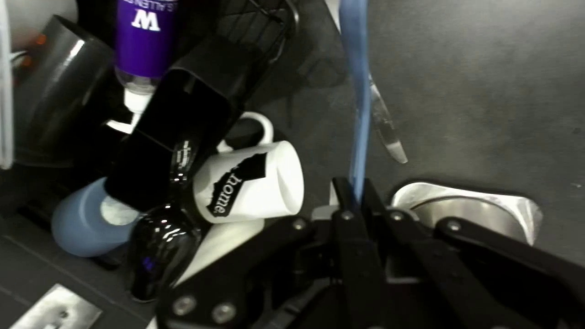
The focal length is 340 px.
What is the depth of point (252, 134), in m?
0.425
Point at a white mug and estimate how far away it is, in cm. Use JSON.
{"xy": [248, 183], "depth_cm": 36.7}
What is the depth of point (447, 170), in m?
0.394
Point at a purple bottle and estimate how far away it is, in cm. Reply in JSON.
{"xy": [145, 40], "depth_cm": 29.4}
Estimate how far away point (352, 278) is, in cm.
8.6
